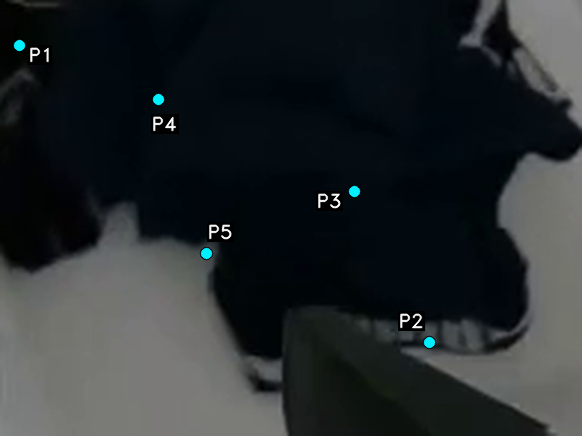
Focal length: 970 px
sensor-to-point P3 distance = 0.356 m
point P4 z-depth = 0.342 m
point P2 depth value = 0.389 m
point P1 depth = 0.373 m
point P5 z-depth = 0.397 m
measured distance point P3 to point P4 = 0.076 m
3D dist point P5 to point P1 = 0.113 m
